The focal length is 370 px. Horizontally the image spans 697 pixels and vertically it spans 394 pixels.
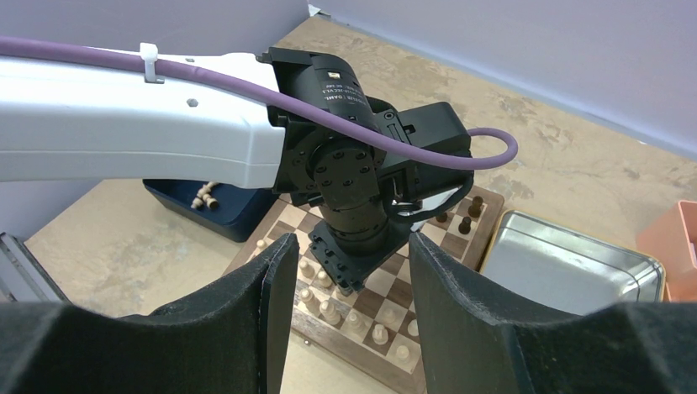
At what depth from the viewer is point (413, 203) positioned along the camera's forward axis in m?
0.284

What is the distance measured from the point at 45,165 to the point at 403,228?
268 mm

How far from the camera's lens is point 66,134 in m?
0.160

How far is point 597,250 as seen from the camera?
17.16 inches

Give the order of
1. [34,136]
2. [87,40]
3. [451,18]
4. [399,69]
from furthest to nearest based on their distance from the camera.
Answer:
1. [399,69]
2. [451,18]
3. [87,40]
4. [34,136]

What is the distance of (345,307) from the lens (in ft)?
1.451

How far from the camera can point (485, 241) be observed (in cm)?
46.5

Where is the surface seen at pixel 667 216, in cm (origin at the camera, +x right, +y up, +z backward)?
(37.1, -2.2, -41.2)

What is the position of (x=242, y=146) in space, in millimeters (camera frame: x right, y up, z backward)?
(-54, 26, -189)

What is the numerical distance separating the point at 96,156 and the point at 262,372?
141mm

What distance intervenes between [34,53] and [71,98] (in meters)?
0.027

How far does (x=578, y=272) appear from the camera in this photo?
45.4 centimetres

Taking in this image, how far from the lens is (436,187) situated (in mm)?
274

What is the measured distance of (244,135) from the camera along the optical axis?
0.183 m

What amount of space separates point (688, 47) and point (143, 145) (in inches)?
24.90

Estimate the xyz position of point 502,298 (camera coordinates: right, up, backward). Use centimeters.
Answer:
(3.4, -2.3, -7.9)

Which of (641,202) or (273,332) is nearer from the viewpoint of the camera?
(273,332)

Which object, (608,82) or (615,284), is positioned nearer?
(615,284)

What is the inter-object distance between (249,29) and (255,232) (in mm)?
477

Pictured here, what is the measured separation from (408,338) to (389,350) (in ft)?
0.083

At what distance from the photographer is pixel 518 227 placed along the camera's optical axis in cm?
47.4

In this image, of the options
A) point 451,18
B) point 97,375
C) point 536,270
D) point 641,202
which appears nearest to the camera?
point 97,375
